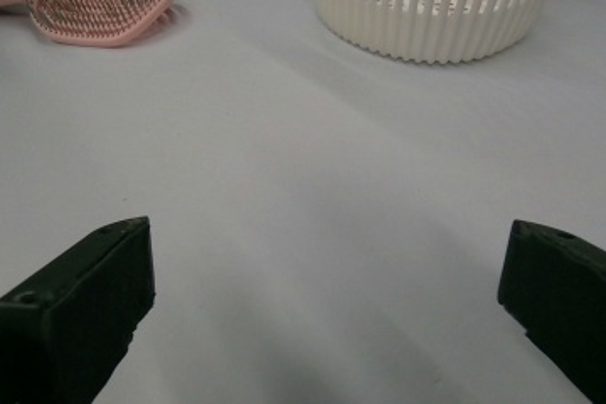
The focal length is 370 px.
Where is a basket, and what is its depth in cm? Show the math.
Location: (428, 29)
Edge pixels: (332, 31), (529, 31)
Size in the image = 529 - 332 = 197 px
Real size ≈ 11.6 cm
Depth = focal length · real size / size in the image = 370 · 11.6 / 197 = 21.8 cm
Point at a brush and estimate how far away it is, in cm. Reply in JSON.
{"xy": [101, 17], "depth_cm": 27.6}
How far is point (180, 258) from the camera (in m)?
0.155
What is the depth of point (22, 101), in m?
0.243
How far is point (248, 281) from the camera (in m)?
0.145
